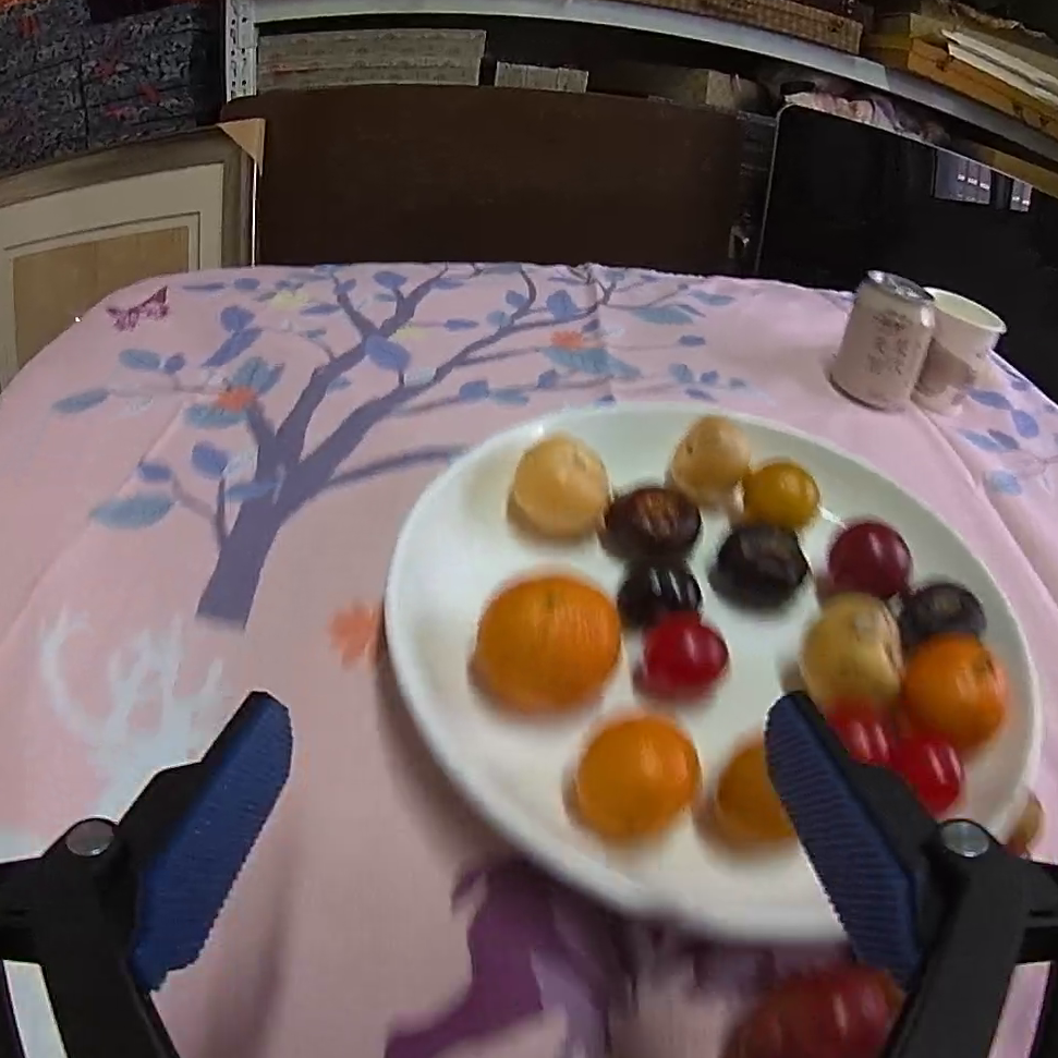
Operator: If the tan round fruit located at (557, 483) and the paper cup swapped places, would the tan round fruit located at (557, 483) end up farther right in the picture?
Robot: yes
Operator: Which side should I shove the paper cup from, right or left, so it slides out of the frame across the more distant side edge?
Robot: right
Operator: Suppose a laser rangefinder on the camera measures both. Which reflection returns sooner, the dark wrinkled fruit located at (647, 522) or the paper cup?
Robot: the dark wrinkled fruit
